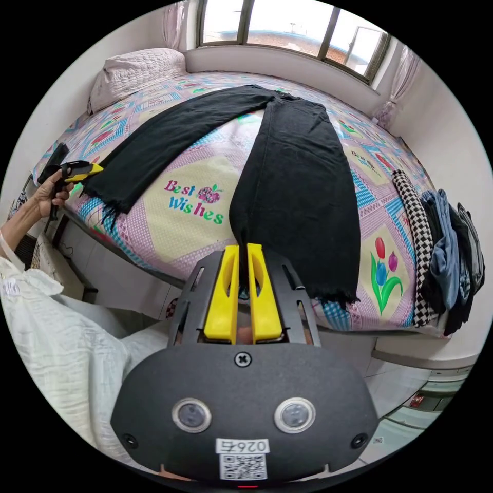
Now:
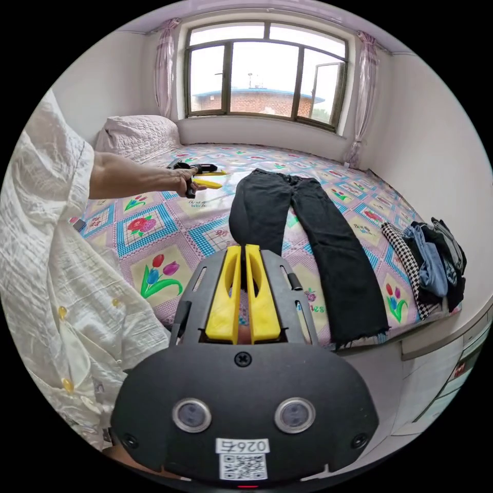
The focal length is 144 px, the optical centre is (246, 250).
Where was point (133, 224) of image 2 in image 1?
[97, 138]
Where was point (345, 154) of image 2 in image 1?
[375, 110]
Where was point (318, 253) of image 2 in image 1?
[258, 146]
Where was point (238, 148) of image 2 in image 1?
[246, 75]
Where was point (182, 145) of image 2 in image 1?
[187, 72]
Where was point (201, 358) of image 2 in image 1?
on the gripper
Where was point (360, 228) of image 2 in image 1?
[359, 158]
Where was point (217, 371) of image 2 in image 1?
on the gripper
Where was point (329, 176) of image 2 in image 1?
[345, 114]
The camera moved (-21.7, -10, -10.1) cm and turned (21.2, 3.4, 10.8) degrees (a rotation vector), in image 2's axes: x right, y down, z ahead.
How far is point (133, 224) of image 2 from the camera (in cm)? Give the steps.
Match in image 1: (97, 138)
Lens distortion: too large to triangulate
Depth ≈ 42.1 cm
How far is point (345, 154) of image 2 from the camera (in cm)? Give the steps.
Match in image 1: (375, 110)
Lens distortion: too large to triangulate
Depth ≈ 126.6 cm
